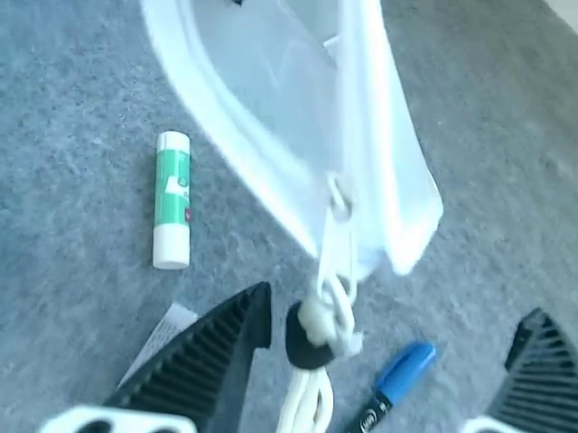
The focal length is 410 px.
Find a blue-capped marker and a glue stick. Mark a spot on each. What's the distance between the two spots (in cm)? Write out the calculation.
Blue-capped marker: at (410, 364), depth ~ 23.0 cm
Glue stick: at (172, 234), depth ~ 22.9 cm
Offset across the image ~ 15.3 cm
Depth offset = 23.0 - 22.9 = 0.1 cm
Total distance = sqrt(offset across the image**2 + depth offset**2) = sqrt(15.3**2 + 0.1**2) = 15.3 cm
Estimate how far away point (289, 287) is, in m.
0.244
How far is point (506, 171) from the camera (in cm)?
29.7
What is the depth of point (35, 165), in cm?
24.8
